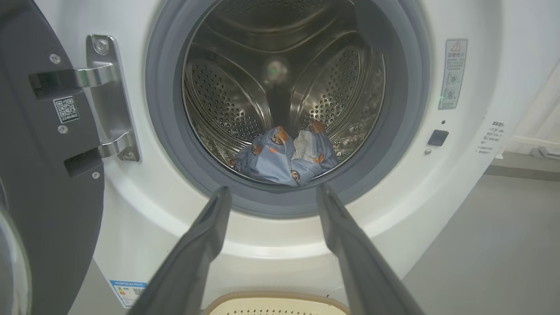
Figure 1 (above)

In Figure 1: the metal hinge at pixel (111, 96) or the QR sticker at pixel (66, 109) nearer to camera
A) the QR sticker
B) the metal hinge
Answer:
A
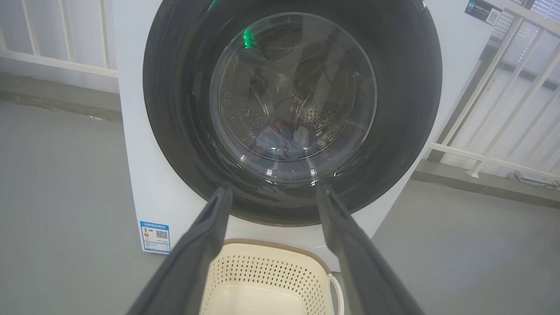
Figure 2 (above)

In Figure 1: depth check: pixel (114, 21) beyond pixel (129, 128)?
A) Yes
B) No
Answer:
B
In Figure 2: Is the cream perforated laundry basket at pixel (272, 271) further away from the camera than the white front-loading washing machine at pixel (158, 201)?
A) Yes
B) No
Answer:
A
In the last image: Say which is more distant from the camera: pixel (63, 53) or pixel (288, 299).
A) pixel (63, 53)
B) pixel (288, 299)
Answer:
A
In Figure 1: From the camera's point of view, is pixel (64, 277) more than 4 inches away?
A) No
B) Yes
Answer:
B
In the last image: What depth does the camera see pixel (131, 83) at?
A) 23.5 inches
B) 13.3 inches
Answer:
B
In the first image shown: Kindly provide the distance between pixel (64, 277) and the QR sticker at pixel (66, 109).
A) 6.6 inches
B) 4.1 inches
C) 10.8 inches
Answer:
A
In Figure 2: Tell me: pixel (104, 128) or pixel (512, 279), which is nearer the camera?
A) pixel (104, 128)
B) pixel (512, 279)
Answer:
B
